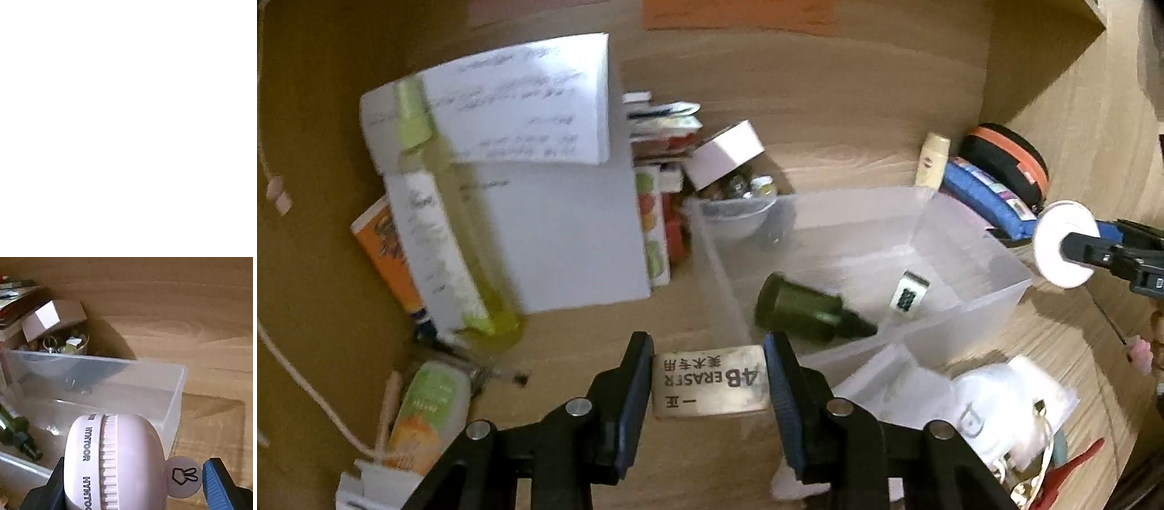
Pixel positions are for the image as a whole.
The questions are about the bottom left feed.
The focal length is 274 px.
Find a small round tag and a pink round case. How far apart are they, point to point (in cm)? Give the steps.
Small round tag: pixel (184, 476), depth ≈ 11.1 cm
Pink round case: pixel (116, 479), depth ≈ 8.8 cm
Offset across the image ≈ 2.7 cm
Depth offset = 11.1 − 8.8 = 2.3 cm
Straight-line distance = √(offset across the image² + depth offset²) = √(2.7² + 2.3²) = 3.5 cm
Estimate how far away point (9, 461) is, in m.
0.190
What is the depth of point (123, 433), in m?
0.098
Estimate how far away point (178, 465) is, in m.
0.113
